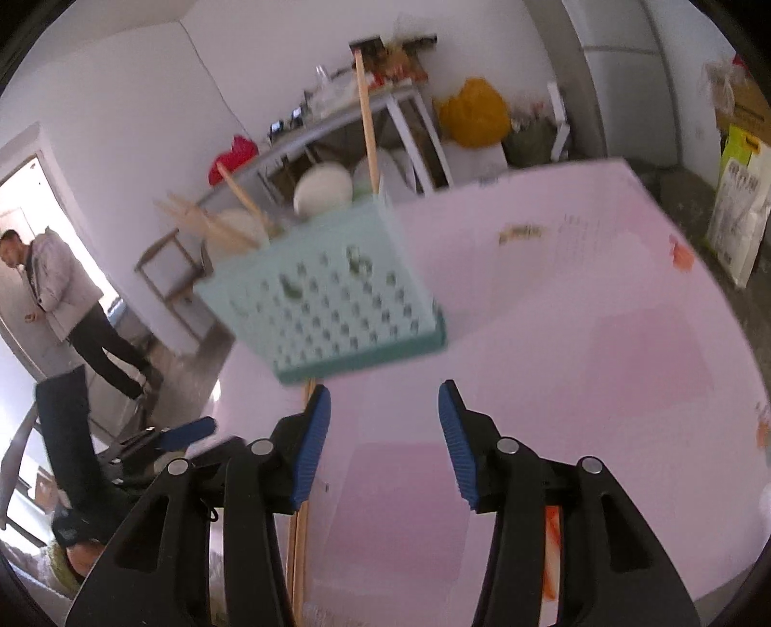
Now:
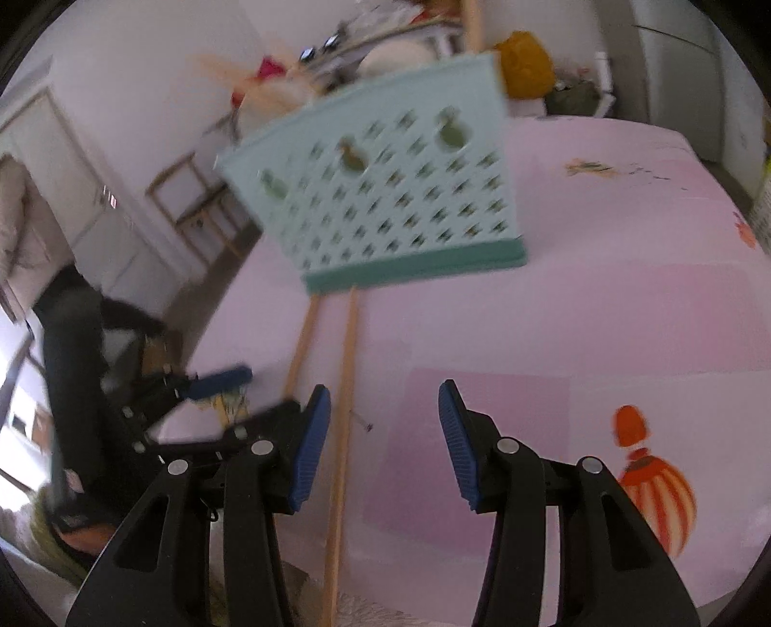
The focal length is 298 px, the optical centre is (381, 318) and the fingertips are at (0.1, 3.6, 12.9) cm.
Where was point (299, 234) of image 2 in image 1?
[265, 343]
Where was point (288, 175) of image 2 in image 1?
[247, 302]
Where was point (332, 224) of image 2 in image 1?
[288, 335]
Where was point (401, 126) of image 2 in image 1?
[321, 264]
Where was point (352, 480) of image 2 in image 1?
[314, 528]
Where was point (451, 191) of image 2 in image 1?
[369, 304]
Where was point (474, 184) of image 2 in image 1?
[385, 296]
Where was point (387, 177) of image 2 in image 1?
[319, 300]
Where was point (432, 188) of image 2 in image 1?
[354, 304]
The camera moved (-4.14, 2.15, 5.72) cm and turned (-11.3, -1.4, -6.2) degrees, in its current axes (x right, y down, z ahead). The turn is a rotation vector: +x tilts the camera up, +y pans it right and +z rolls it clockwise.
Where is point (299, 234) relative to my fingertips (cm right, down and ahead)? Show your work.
Match in image 1: (265, 343)
Lens distortion: too large to triangulate
Depth ≈ 20.8 cm
Right of the camera ≈ -6.1 cm
Down from the camera ≈ -6.2 cm
From the fingertips = (right, down, depth) - fingertips = (-6.1, -6.2, 20.8) - (0.1, 3.6, 12.9) = (-6.2, -9.8, 7.9) cm
If I closed now, would that point be between the fingertips? no
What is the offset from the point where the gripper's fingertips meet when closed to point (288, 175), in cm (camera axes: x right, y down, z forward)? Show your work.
Match in image 1: (247, 302)
Lens distortion: too large to triangulate
Depth ≈ 16.6 cm
Right of the camera ≈ -5.9 cm
Down from the camera ≈ -9.1 cm
From the fingertips = (right, down, depth) - fingertips = (-5.9, -9.1, 16.6) - (0.1, 3.6, 12.9) = (-6.0, -12.7, 3.7) cm
If I closed now, would that point be between the fingertips? no
